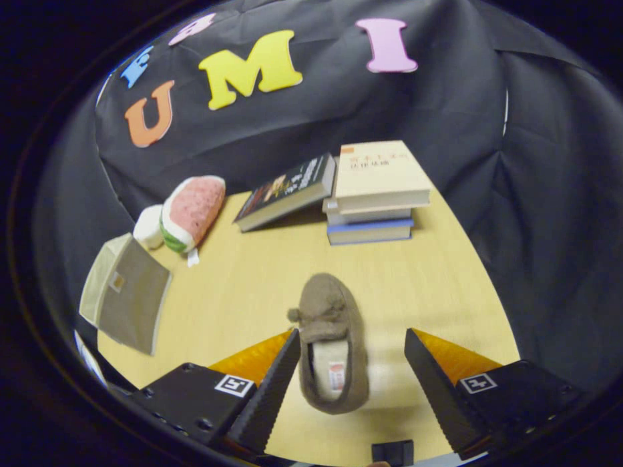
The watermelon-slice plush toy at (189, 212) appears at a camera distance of 51.6 cm.
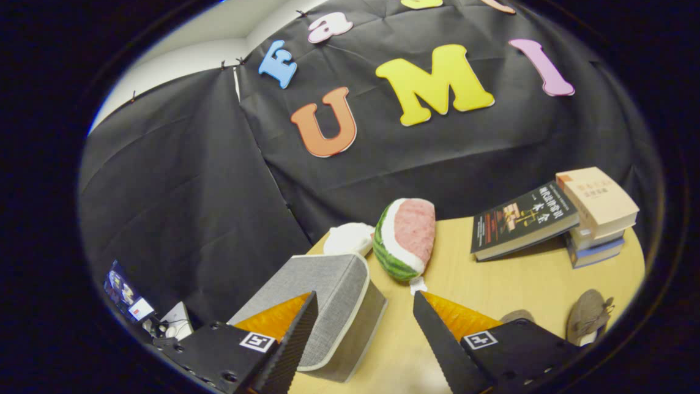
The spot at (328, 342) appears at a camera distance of 20.8 cm.
